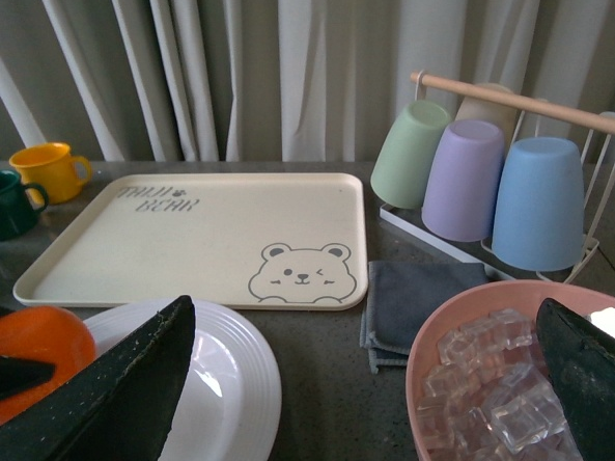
Operator: find the forward offset of the folded grey cloth at pixel (416, 296) from the fingertips along the gripper's axis
Robot: 23.5 centimetres
Operator: Left/right offset of the folded grey cloth at pixel (416, 296) with respect to the end effector?
Robot: 7.3 centimetres right
